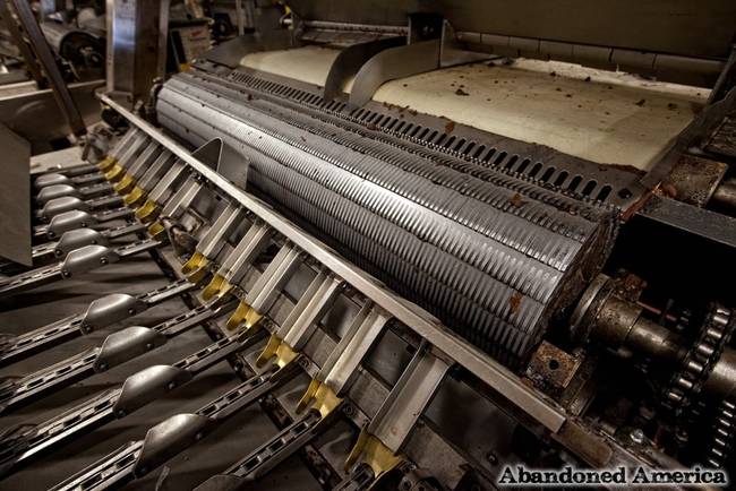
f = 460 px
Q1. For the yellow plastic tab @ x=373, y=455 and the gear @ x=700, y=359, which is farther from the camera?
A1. yellow plastic tab

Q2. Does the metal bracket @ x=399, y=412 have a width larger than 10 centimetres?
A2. No

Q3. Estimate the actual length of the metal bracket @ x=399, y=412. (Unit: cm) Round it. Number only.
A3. 19

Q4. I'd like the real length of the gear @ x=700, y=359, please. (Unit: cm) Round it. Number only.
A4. 15

